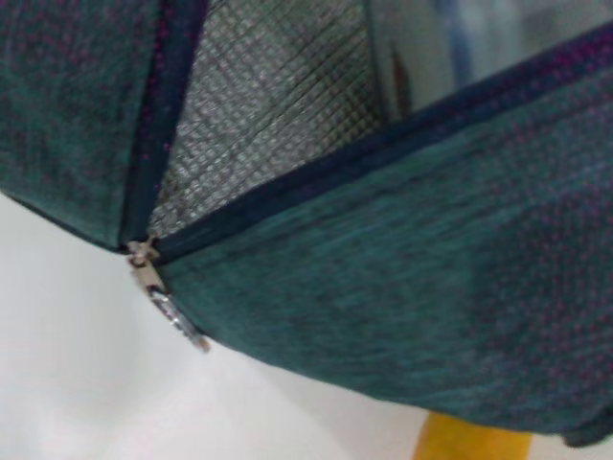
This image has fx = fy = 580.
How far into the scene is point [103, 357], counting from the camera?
About 26.8 cm
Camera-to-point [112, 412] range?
About 26.1 cm
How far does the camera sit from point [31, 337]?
About 27.8 cm
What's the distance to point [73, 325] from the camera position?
About 27.6 cm
